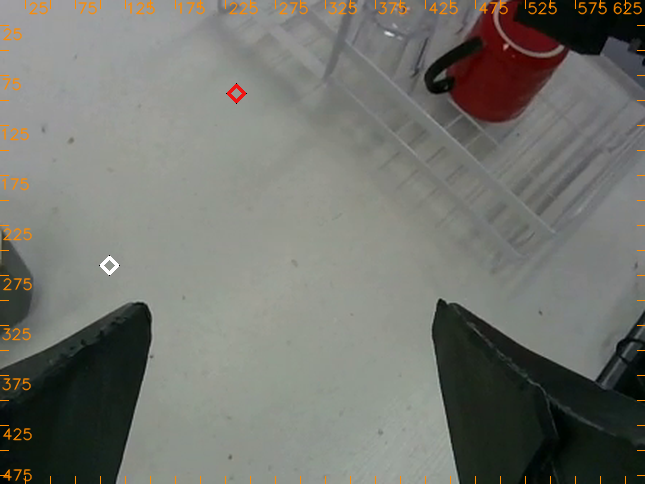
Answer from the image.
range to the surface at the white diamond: 19 inches
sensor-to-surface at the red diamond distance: 22 inches
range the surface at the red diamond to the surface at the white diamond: 8 inches
